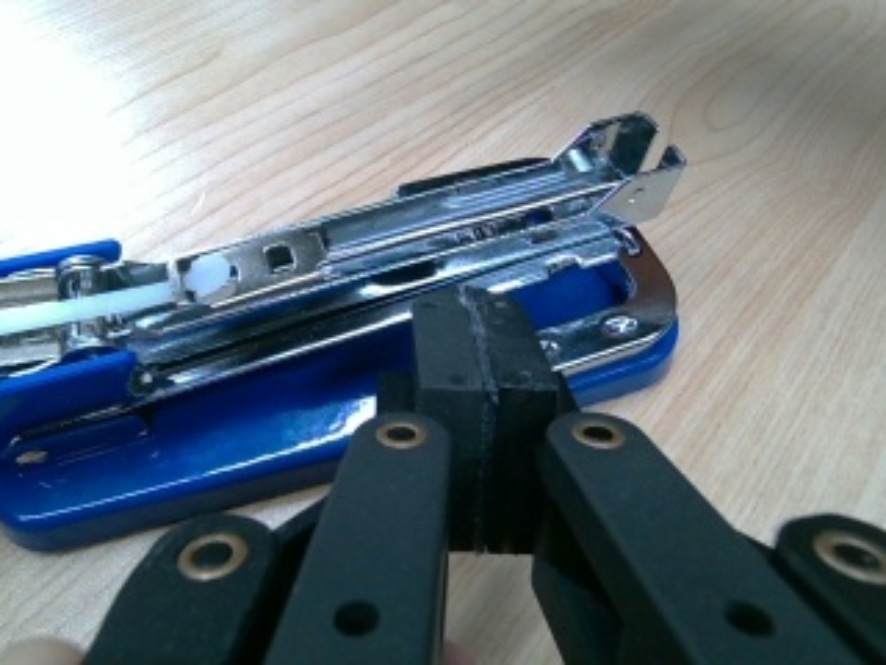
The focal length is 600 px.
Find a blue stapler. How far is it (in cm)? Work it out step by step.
Pixel: (161, 383)
Edge pixels: (231, 243), (286, 489)
Size in pixels = sqrt((286 - 231)^2 + (489 - 243)^2) = 252 px
True size ≈ 4.4 cm
Depth = focal length * true size / size in pixels = 600 * 4.4 / 252 = 10.5 cm
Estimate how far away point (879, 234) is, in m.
0.155
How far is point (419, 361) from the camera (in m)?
0.081
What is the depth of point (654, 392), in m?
0.127
